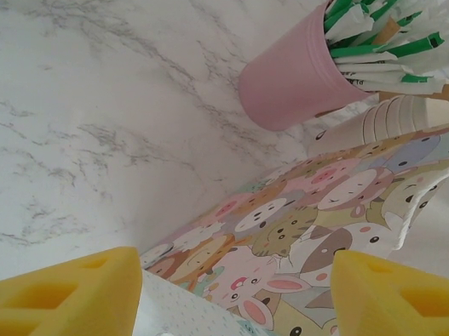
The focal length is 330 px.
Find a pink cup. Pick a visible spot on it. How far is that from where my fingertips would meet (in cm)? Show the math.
Where the fingertips would meet: pixel (237, 267), depth ≈ 9.5 cm
Pink cup: pixel (292, 83), depth ≈ 36.2 cm
Forward = object depth − fingertip depth = 36.2 − 9.5 = 26.7 cm
Right of the fingertips ≈ 6.3 cm
Down from the fingertips ≈ -11.7 cm
Total distance = √(forward² + right² + down²) = √(26.7² + 6.3² + (-11.7)²) = 29.8 cm
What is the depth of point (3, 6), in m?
0.324
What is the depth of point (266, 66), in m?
0.395
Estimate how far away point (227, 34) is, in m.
0.450
